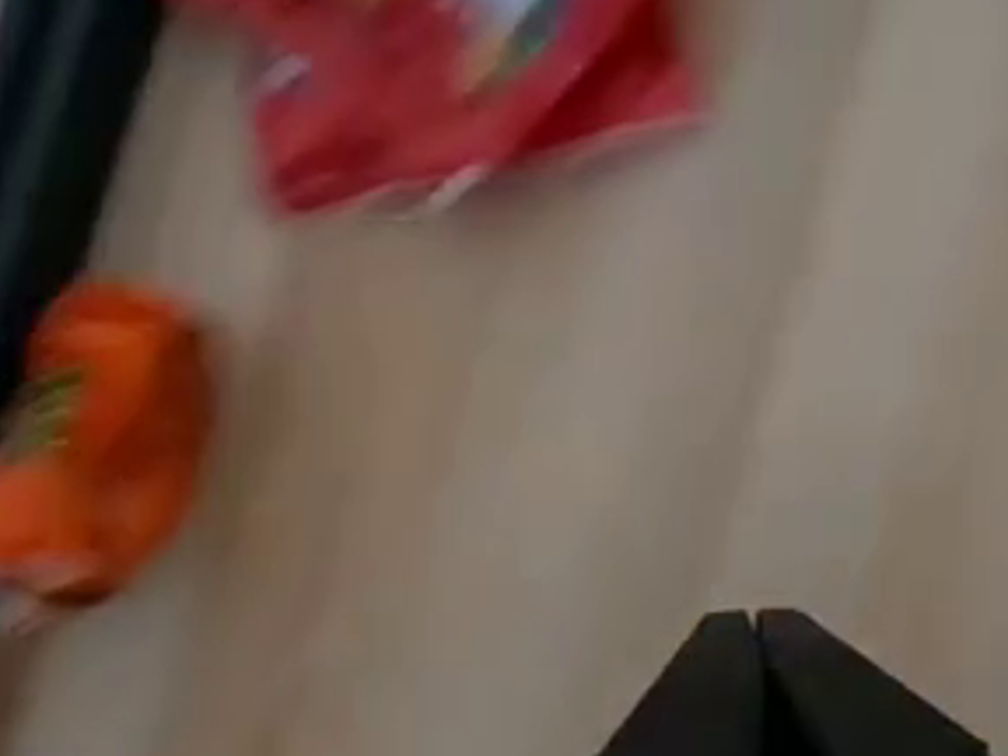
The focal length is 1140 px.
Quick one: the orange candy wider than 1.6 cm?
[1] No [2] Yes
2

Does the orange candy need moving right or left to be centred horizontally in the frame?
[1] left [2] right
2

